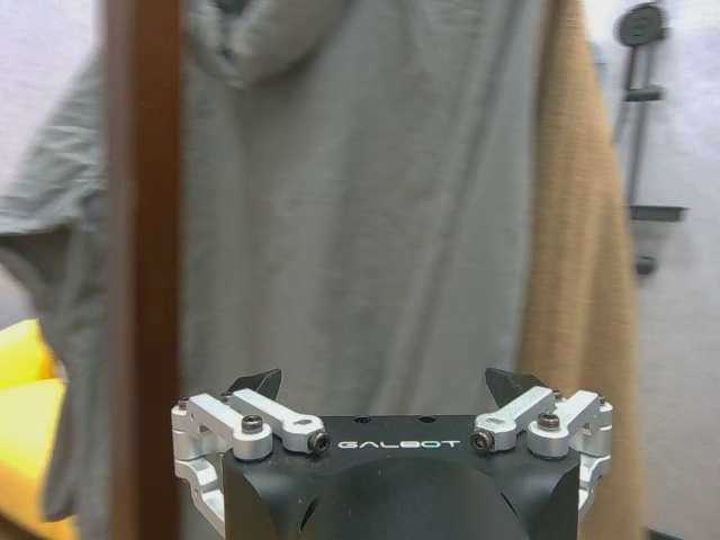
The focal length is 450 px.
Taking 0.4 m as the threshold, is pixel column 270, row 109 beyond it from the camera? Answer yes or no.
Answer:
No.
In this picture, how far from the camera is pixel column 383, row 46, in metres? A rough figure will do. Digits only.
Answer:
0.24
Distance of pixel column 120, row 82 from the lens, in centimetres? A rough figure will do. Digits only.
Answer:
23
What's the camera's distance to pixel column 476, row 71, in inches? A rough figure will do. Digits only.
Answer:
9
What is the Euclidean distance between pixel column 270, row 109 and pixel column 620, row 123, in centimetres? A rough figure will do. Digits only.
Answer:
119
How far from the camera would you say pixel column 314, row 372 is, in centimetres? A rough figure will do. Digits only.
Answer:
28
